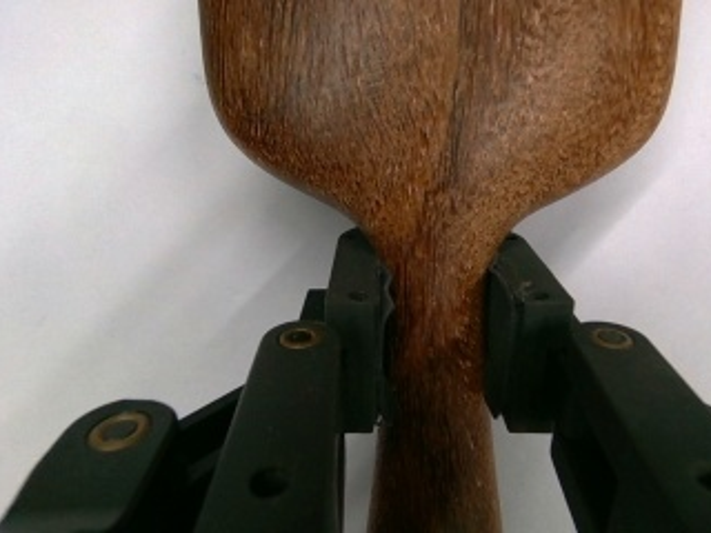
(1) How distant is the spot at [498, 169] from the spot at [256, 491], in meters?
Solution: It comes to 0.05m.
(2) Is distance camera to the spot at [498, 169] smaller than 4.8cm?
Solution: No.
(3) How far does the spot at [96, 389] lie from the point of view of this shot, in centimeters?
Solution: About 12cm from the camera.
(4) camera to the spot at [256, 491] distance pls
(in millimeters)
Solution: About 50mm from the camera.
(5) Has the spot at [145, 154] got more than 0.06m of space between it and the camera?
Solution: Yes.
